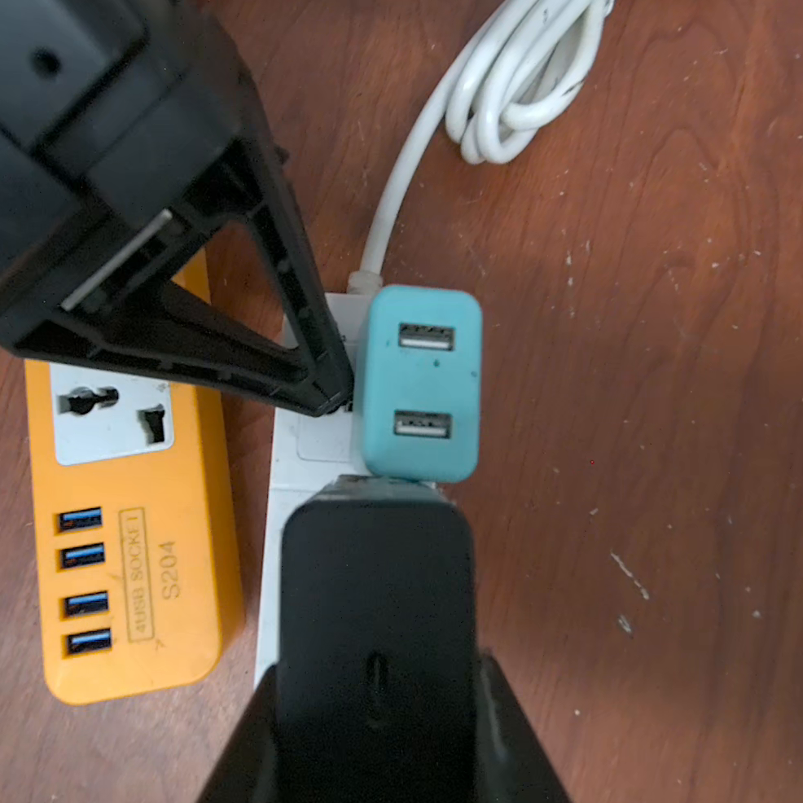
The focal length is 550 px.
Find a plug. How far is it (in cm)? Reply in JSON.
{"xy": [421, 385], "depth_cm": 11.4}
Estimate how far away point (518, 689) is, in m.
0.184
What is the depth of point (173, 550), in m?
0.154
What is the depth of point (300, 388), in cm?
14.5
